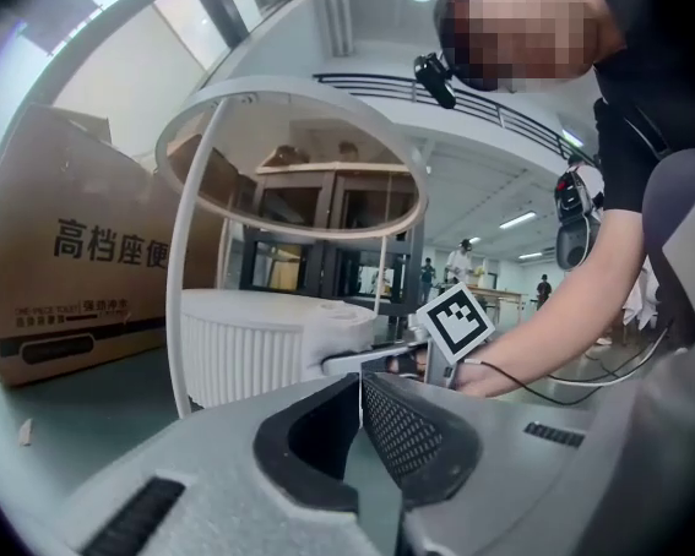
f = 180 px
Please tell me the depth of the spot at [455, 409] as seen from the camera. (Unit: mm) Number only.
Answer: 58
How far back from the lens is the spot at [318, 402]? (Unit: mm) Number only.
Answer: 73
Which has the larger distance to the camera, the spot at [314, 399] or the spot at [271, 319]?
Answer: spot at [271, 319]
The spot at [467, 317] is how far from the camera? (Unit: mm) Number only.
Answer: 173
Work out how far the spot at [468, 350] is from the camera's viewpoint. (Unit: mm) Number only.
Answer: 160
